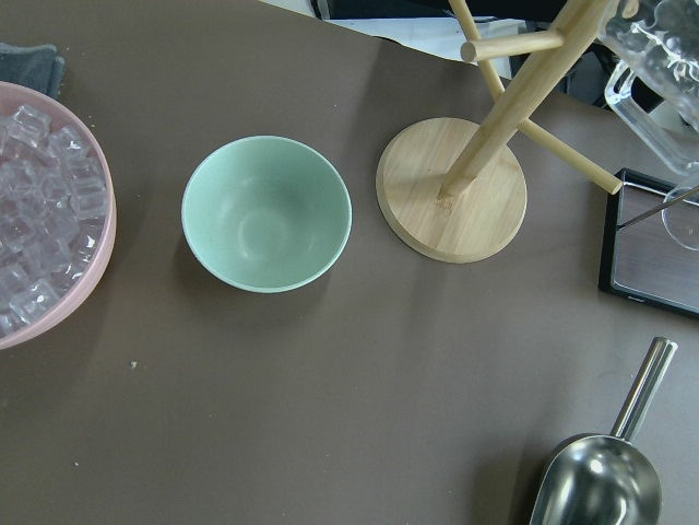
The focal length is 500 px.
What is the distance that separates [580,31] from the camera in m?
0.27

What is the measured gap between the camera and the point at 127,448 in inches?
15.39

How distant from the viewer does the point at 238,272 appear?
16.32 inches

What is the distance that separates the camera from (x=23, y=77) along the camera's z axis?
452mm

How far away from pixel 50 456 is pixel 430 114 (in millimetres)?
452

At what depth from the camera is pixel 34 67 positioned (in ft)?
1.49

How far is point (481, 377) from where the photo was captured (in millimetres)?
447

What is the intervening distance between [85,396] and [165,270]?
0.12m

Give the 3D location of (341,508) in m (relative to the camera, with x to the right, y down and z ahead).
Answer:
(-0.008, 0.196, 0.401)

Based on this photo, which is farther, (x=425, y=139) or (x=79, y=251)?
(x=425, y=139)

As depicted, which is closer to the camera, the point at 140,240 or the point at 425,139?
the point at 140,240

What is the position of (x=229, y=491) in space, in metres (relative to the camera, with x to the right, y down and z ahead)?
(-0.094, 0.179, 0.393)

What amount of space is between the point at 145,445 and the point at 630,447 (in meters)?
0.38

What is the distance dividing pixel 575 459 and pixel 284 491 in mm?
235

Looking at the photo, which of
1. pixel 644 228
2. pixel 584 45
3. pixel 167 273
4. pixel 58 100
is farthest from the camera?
pixel 644 228

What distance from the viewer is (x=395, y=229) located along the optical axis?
1.550 feet

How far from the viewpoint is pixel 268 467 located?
0.40m

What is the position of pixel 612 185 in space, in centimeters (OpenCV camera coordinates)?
(16.7, -4.8, 32.3)

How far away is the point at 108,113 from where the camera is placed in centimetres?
46.9

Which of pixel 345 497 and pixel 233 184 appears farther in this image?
pixel 233 184

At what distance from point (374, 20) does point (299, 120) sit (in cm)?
26.2

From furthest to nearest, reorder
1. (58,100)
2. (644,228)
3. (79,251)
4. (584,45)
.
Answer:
(644,228) > (58,100) > (79,251) > (584,45)

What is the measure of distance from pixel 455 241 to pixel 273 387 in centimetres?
21.0
